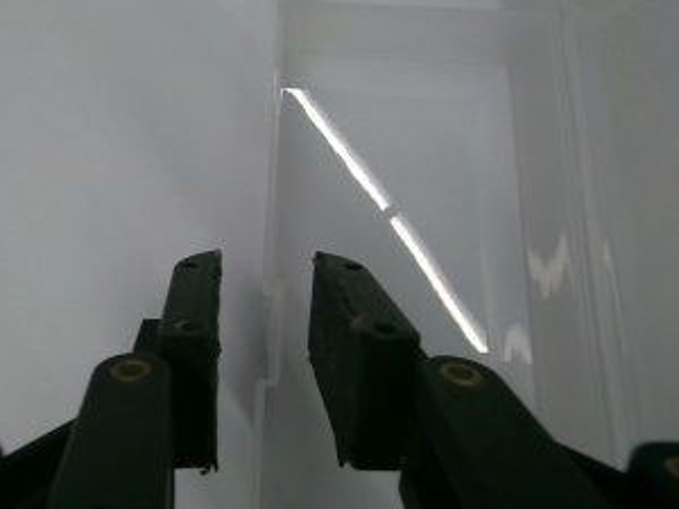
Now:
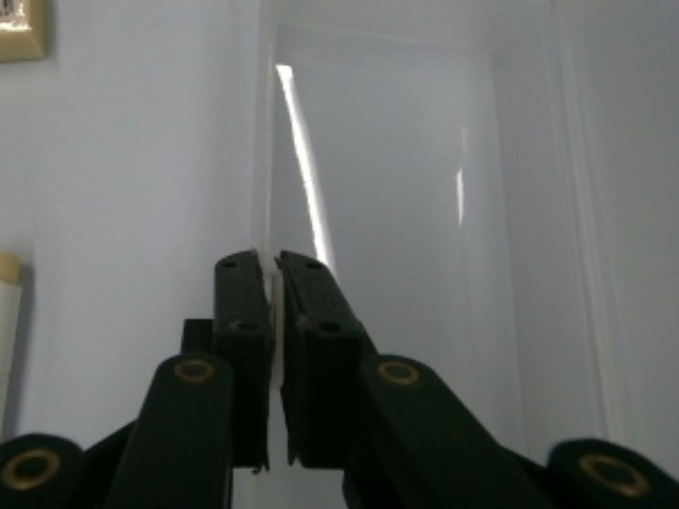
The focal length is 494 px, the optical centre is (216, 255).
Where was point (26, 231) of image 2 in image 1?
out of view
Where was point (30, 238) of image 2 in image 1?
out of view
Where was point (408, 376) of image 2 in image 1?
on the gripper
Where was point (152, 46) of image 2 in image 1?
out of view
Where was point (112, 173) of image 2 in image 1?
out of view
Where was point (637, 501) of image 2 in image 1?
on the gripper
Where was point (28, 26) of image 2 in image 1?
out of view
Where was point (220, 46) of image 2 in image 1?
out of view
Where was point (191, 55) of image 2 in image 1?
out of view
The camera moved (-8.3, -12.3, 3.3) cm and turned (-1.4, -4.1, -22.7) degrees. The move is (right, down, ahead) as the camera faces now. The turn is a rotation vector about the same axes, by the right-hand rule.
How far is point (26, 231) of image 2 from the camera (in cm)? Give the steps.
Match in image 1: out of view, so can't triangulate
Depth by eye ≈ 12.8 cm
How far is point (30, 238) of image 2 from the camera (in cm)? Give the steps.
Match in image 1: out of view, so can't triangulate
Depth by eye ≈ 12.8 cm
